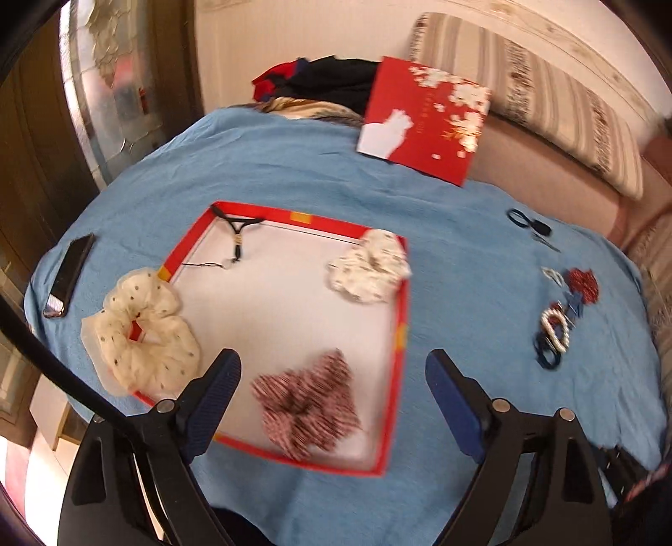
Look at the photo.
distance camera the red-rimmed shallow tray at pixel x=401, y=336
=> 9.0 inches
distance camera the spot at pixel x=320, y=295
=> 10.7 inches
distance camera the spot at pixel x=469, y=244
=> 13.8 inches
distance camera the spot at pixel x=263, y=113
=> 22.4 inches
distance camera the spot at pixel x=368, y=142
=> 18.9 inches
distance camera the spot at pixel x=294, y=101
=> 22.7 inches
